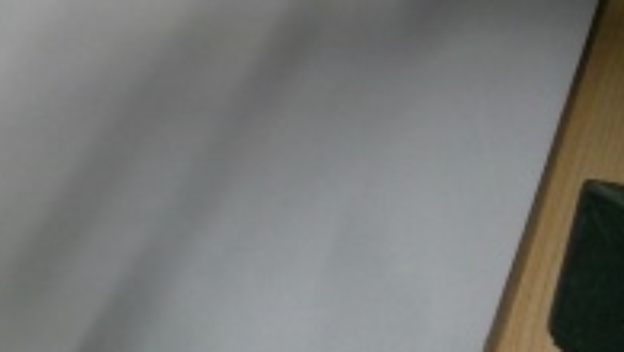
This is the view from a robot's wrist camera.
**Question:** Distance, the desk seen at <164, 155> to the point at <193, 33>?
(A) 3.8 in
(B) 8.3 in
(C) 1.7 in
**Answer:** (C)

**Question:** How far does the desk seen at <164, 155> lie from the point of view of this shot?
(A) 3.8 in
(B) 6.5 in
**Answer:** (B)

**Question:** From where this photo was taken, how far away is the point at <52, 68>?
(A) 6.9 in
(B) 32.9 in
(C) 15.1 in
(D) 3.2 in
**Answer:** (A)

**Question:** Estimate the true distance between the point at <491, 286> and the point at <62, 164>.
(A) 0.6 in
(B) 2.1 in
(C) 1.2 in
(D) 3.9 in
**Answer:** (D)

**Question:** What's the length of the vector from the point at <43, 24> to the point at <238, 187>?
(A) 5.8 in
(B) 3.0 in
(C) 11.1 in
**Answer:** (B)

